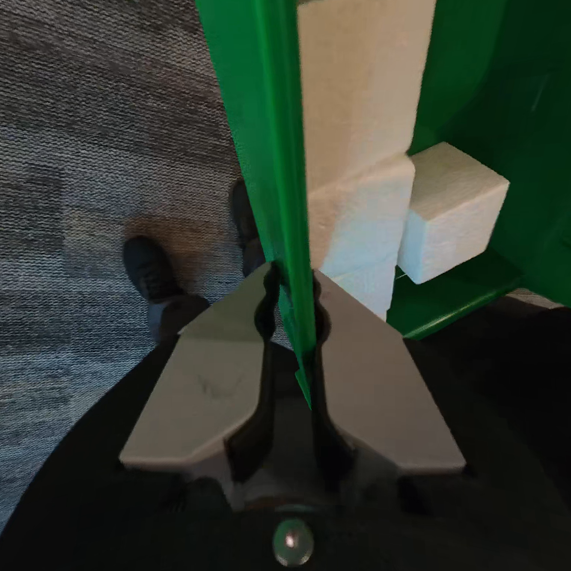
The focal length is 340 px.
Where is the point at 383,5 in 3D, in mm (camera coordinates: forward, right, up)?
(102, 29, 80)

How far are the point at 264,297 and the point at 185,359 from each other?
0.110 feet

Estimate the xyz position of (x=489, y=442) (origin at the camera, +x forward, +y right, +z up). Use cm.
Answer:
(6.5, 4.0, -3.1)

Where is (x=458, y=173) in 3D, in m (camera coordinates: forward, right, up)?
(0.183, 0.093, 0.059)

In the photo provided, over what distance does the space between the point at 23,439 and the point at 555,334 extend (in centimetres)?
123.8

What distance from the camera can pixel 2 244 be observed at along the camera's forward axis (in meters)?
0.784

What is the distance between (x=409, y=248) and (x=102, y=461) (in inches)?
6.62

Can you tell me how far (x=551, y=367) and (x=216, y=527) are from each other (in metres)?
0.325

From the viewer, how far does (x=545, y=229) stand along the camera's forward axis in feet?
0.740

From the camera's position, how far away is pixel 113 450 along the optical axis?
0.216ft

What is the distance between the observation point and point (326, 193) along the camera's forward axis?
0.433 ft

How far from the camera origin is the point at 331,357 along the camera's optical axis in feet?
0.284

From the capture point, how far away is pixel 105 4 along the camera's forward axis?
0.708 meters

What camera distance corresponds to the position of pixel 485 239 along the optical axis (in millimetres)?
197

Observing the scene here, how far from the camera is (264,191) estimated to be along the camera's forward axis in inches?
3.70

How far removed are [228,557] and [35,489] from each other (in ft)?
0.124

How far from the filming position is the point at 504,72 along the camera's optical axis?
187 mm
